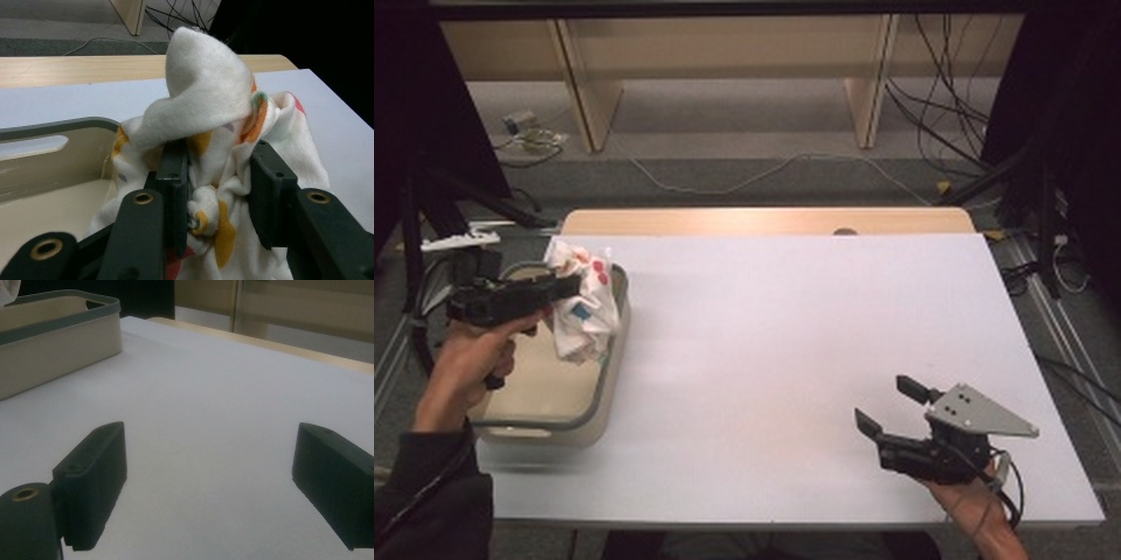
Of the surface at (111, 66) and the surface at (240, 157), which is a longer way from the camera?

My answer is the surface at (111, 66).

Of the surface at (55, 95) and the surface at (232, 190), which is a longer way from the camera?

My answer is the surface at (55, 95).

Of the cloth at pixel (209, 99) and the surface at (160, 28), which is a longer way from the camera?

My answer is the surface at (160, 28).

Of the surface at (76, 113) and the surface at (148, 12), which is a longer way from the camera?

My answer is the surface at (148, 12).

Distance between the surface at (55, 95) and the surface at (160, 28) please
Report lengths in cm.

I get 176 centimeters.

